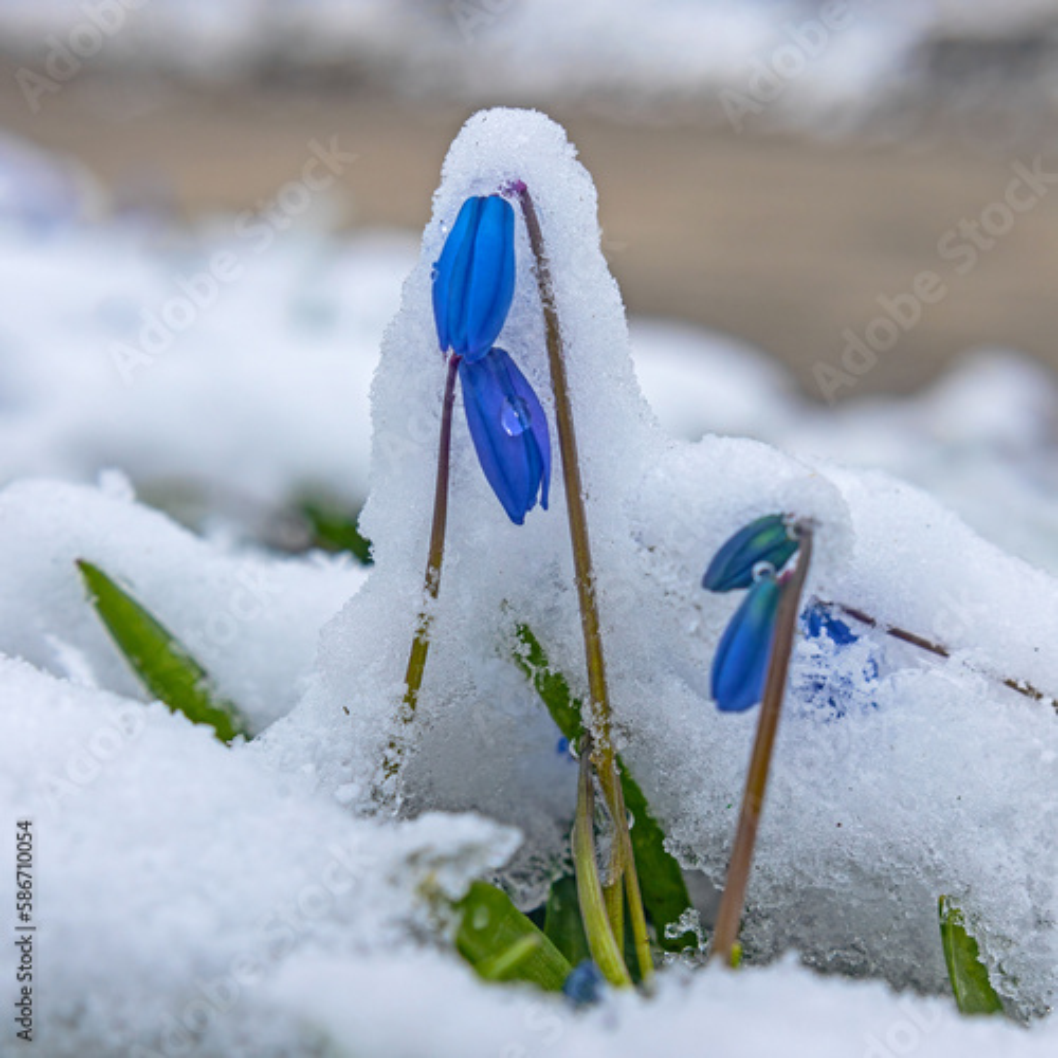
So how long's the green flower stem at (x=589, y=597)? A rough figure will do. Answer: about 8 centimetres
